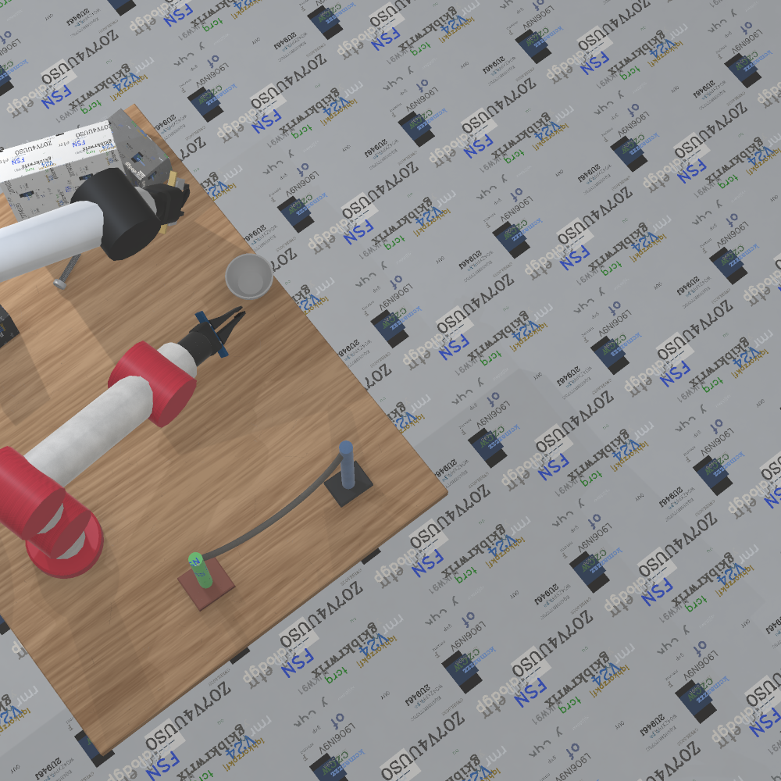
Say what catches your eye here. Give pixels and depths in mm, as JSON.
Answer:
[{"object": "bolt", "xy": [66, 272], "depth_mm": 3178}, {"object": "bowl", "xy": [249, 276], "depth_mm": 3189}]

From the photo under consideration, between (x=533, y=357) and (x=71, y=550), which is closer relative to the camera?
(x=71, y=550)

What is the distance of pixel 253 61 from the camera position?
4353mm

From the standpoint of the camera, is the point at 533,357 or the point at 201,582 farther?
the point at 533,357

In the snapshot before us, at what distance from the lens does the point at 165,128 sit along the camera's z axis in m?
4.298

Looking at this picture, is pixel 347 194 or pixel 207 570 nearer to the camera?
pixel 207 570

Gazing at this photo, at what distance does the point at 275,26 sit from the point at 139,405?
180.1 cm

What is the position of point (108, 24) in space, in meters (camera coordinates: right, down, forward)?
(-0.685, -0.888, 4.381)

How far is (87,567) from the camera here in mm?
3011

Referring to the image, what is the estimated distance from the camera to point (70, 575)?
301.1 cm

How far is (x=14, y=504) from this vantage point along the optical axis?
2.630 metres

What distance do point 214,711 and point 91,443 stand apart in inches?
50.86

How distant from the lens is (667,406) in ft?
13.440

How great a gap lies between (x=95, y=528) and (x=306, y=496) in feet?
1.214

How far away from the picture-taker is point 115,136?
3.193 meters

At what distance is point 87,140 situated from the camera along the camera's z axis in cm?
299.0

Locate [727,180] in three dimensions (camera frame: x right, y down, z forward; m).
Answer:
(0.796, -0.495, 4.265)

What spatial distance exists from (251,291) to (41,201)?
39.2 cm
